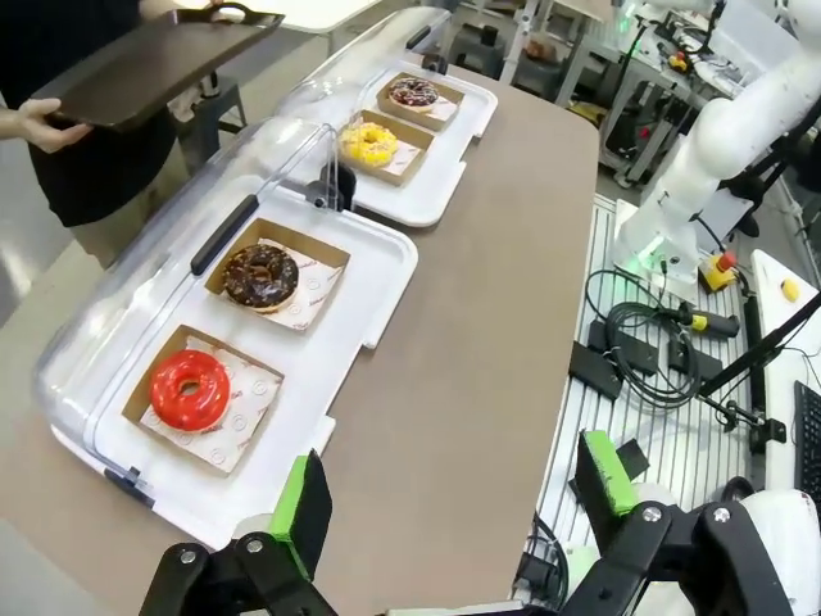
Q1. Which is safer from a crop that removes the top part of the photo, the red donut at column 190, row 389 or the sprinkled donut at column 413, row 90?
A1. the red donut

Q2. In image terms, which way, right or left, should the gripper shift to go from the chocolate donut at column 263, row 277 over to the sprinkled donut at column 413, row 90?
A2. right

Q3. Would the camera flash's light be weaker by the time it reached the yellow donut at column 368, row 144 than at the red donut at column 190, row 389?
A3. yes

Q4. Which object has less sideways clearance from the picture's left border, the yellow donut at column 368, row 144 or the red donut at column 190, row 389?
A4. the red donut

